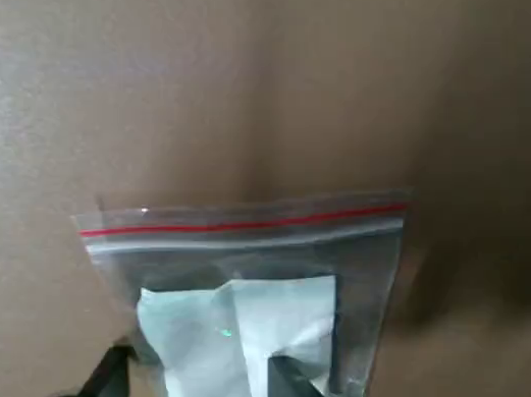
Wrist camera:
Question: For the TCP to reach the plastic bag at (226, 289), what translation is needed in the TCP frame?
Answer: You'd move 0.9 cm right, 3.8 cm up and 3.0 cm back.

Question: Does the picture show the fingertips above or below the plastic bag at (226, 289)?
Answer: In the picture, the fingertips are below the plastic bag at (226, 289).

